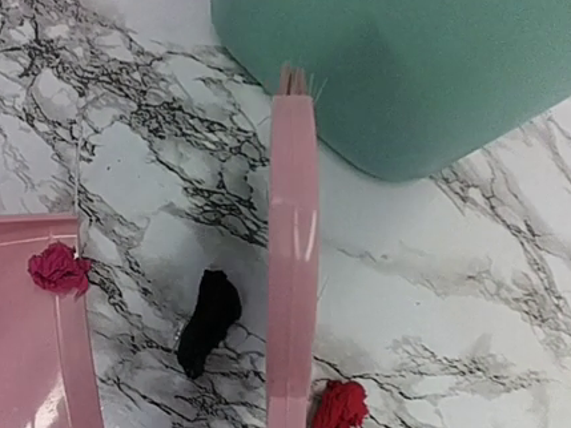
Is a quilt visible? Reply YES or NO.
NO
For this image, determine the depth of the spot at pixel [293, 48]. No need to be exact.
roughly 21 centimetres
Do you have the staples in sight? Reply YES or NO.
NO
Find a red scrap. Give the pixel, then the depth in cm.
[342, 414], 22 centimetres
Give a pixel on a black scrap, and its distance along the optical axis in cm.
[209, 321], 22 centimetres
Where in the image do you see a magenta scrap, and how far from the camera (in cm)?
[57, 269], 20 centimetres
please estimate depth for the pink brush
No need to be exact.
roughly 9 centimetres
